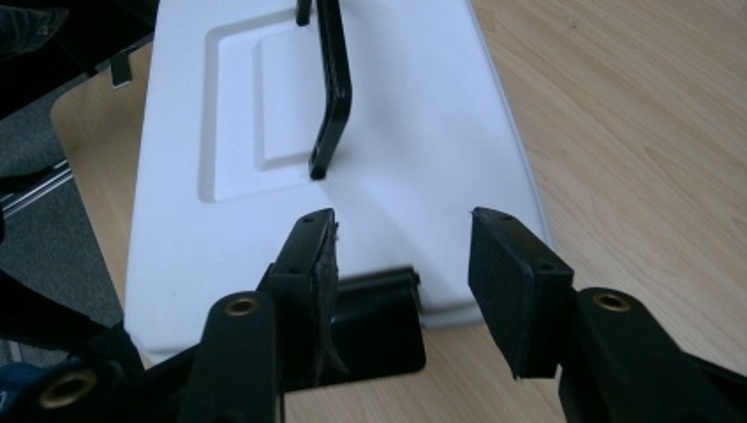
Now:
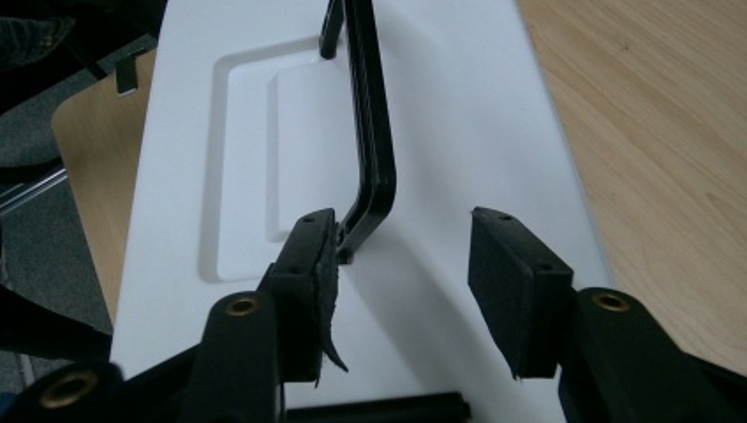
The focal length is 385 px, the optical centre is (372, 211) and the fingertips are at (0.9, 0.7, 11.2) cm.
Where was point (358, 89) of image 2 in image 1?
[325, 45]
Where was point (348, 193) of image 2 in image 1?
[318, 117]
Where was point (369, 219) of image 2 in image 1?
[332, 128]
